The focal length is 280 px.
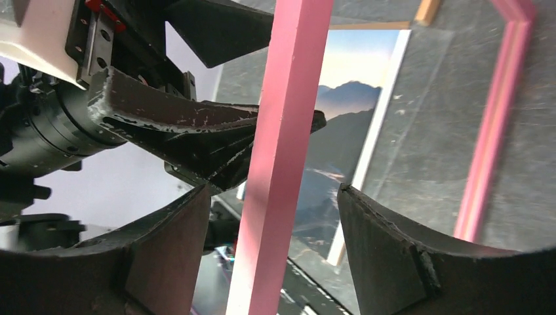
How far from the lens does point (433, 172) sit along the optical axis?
38.9 centimetres

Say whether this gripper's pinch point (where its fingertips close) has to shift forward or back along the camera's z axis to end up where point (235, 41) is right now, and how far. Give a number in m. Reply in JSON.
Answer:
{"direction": "forward", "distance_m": 0.069}

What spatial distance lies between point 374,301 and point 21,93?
8.37 inches

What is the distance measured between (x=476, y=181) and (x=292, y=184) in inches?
12.64

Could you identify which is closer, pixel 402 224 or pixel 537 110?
pixel 402 224

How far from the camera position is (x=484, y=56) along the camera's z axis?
1.156 ft

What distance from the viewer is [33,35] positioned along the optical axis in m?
0.11

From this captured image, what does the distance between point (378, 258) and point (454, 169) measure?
34.4cm

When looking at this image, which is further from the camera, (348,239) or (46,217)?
(46,217)

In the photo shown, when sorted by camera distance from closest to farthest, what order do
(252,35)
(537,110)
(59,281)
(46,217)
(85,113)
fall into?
(59,281), (85,113), (252,35), (537,110), (46,217)

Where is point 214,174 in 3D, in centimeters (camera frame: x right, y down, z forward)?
(-3.7, 0.9, 16.6)

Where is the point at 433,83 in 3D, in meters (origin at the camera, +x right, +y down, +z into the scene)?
(0.219, -0.105, 0.393)

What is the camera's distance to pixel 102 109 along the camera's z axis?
0.333ft

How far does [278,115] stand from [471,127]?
334 millimetres

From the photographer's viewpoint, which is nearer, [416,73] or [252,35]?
[252,35]

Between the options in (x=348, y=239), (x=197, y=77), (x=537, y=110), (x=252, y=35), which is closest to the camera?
(x=348, y=239)

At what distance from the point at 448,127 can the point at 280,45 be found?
331 millimetres

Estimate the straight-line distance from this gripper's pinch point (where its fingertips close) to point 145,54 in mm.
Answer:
114

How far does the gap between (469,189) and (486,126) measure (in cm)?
8.0

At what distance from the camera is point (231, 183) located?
0.590ft

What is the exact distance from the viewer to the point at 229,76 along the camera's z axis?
746 millimetres

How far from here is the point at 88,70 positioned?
0.417 feet

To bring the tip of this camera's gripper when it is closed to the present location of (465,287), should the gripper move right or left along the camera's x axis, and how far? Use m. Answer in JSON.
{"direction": "right", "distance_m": 0.037}

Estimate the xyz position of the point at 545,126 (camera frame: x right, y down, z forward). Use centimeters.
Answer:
(29.7, -3.5, 31.0)

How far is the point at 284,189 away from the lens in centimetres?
13.9

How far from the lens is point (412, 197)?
1.330ft

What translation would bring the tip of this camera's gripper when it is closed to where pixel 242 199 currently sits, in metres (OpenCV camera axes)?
(-0.081, 0.081, 0.535)
